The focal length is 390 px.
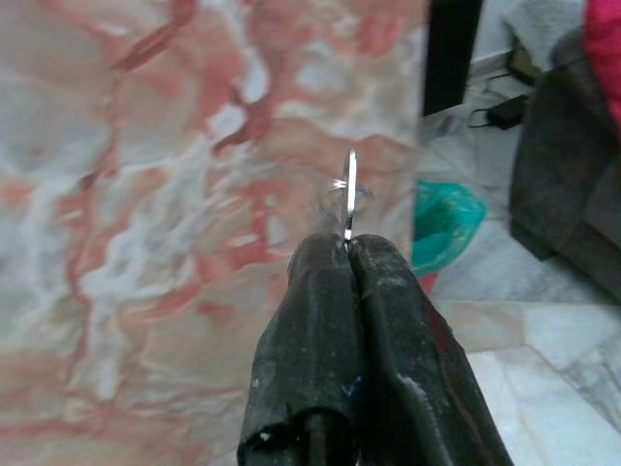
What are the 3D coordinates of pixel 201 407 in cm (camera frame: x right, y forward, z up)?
(-14.0, 50.1, -23.1)

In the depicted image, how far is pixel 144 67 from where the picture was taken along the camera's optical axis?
0.241 metres

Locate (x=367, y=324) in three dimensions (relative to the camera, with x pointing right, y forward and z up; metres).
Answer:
(0.009, 0.064, -0.016)

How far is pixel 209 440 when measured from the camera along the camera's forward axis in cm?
56.2

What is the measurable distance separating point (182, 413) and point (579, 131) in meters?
0.922

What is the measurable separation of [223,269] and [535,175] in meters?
0.869

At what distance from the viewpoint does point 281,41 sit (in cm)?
26.8

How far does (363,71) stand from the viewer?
0.311 metres

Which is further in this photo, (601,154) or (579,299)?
(579,299)

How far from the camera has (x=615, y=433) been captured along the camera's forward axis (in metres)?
0.795

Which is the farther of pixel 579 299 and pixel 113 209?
pixel 579 299

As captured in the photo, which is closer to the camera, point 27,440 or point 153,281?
point 153,281

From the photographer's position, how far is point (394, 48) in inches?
12.22

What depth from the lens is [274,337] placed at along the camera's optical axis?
6.1cm

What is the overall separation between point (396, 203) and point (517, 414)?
68.5 cm

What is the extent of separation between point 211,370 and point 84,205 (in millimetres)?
265

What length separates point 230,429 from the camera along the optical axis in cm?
56.9
